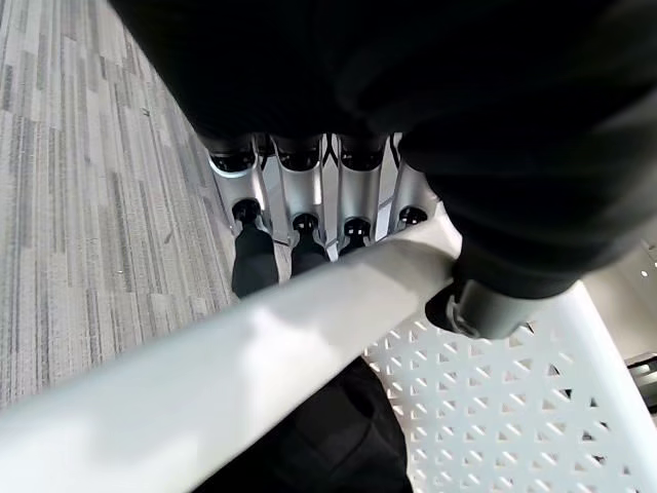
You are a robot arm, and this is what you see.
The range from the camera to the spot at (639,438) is 13.6cm.
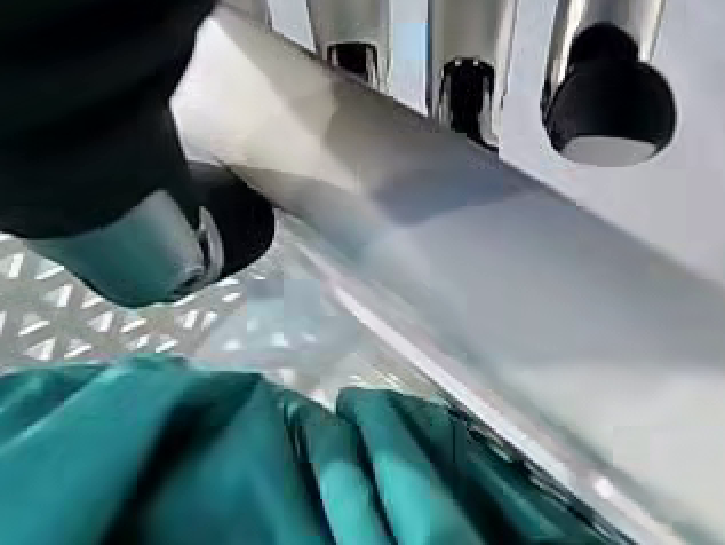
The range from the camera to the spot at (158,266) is 9.1cm.
